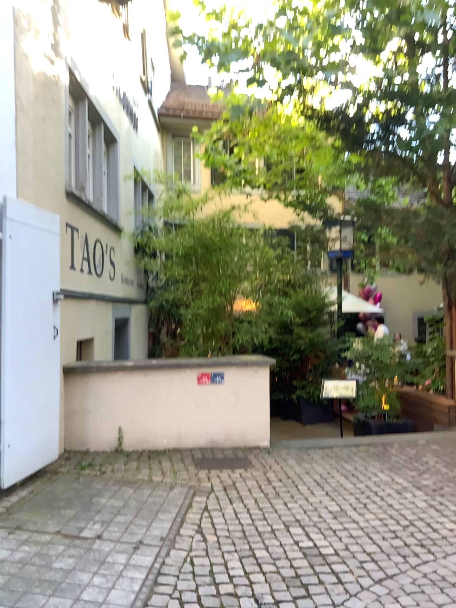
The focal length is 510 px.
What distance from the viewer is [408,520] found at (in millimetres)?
3545

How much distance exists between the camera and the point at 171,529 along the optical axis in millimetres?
3227

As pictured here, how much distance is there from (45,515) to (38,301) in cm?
150

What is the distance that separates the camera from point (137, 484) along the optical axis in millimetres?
3984

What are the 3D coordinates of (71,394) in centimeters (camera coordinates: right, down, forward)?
(-135, 84, 441)

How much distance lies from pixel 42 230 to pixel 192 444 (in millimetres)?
2470

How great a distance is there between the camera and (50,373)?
401 centimetres

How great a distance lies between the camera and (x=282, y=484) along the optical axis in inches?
165

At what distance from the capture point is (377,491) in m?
4.07

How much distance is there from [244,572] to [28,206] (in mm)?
2847

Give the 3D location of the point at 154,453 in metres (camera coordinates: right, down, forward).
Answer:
(-0.68, 1.45, 4.73)

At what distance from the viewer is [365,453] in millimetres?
4953

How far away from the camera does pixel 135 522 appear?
3.29m

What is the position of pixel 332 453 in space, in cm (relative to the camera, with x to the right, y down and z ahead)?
(103, 153, 497)

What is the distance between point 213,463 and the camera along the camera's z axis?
15.1 ft

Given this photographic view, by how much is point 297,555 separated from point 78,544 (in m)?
1.28
